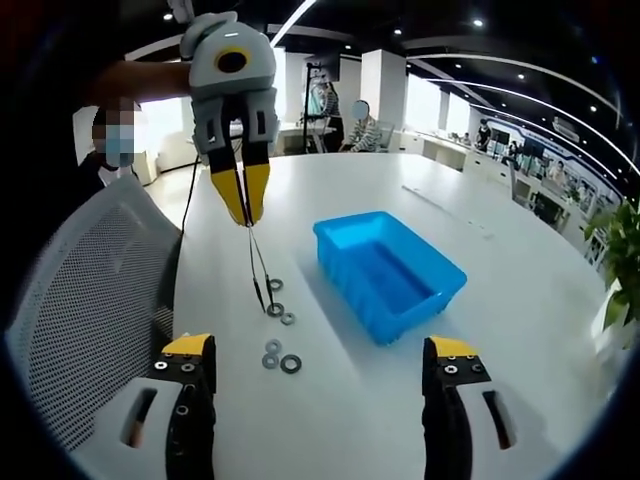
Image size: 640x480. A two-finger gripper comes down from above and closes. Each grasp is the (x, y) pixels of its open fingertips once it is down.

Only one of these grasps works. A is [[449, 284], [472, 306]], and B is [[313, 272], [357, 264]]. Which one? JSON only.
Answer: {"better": "B", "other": "finger_hits_object"}

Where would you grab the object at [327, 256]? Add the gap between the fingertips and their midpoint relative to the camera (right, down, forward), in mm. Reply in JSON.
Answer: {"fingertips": [[330, 299], [377, 289]], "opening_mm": 53, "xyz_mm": [35, 51, 213]}

